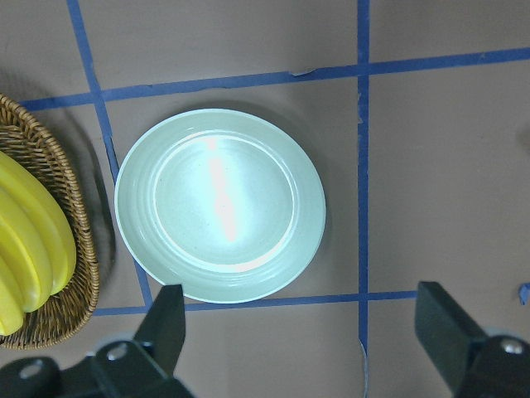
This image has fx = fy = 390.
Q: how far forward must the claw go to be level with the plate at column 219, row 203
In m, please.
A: Depth-wise, along the approach, the plate lies in front of the fingers by 0.220 m.
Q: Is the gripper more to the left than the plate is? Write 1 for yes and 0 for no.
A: 0
